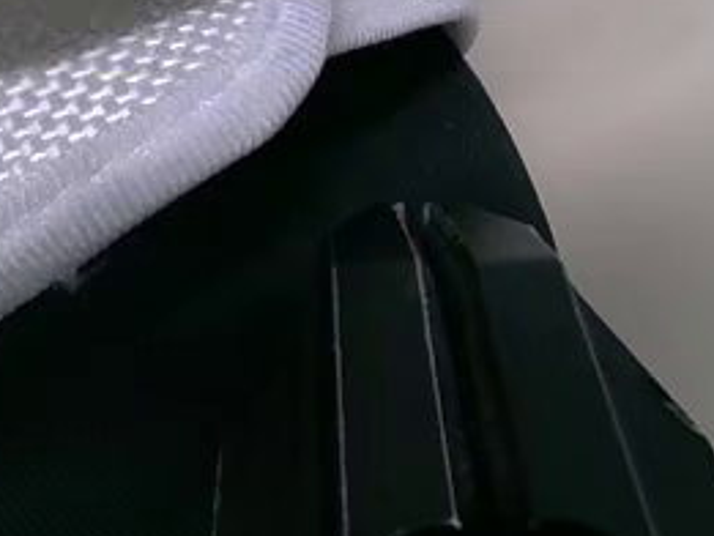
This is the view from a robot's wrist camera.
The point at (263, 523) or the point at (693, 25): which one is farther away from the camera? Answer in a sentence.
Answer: As for the point at (263, 523) and the point at (693, 25), the farther away is the point at (693, 25).
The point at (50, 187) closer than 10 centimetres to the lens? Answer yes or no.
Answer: yes
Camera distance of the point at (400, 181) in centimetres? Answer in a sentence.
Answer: The camera's distance to the point at (400, 181) comes out to 10.2 centimetres.
